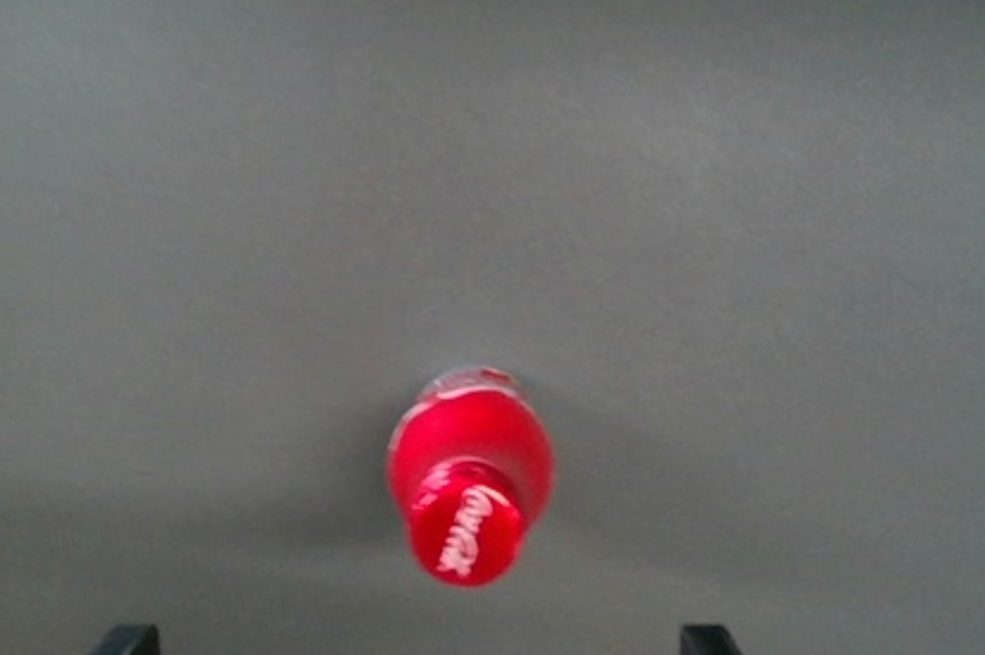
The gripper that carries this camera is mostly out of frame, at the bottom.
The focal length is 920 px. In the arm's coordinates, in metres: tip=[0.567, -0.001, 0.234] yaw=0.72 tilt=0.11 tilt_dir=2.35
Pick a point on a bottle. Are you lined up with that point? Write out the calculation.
Bottle: pixel (453, 507)
Going straight down, the gripper lands at: (429, 553)
Error right in the picture ~ 0.006 m
Error up in the picture ~ 0.010 m
Picture right, in the arm's axes = (cos(yaw), sin(yaw)) = (cos(0.72), sin(0.72)) = (0.752, 0.659)
Picture up, in the arm's axes = (-sin(yaw), cos(yaw)) = (-0.659, 0.752)
Move = error right * picture right + error up * picture up = 0.006 * (0.752, 0.659) + 0.010 * (-0.659, 0.752) = (-0.002, 0.011) m
New position = tip + move = (0.567, -0.001) + (-0.002, 0.011) = (0.565, 0.010) m
Distance to move = sqrt((-0.002)**2 + 0.011**2) = 0.011 m
Lined up (within 0.02 m)? 0.011 < 0.02, so yes
